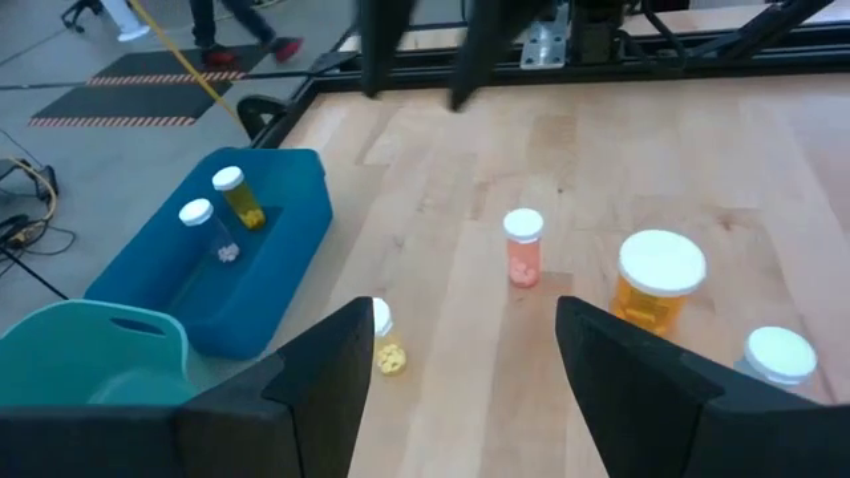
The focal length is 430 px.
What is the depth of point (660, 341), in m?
0.08
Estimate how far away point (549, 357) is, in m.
0.29
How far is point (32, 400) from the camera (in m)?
0.29
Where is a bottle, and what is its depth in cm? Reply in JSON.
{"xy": [229, 179], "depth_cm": 38.2}
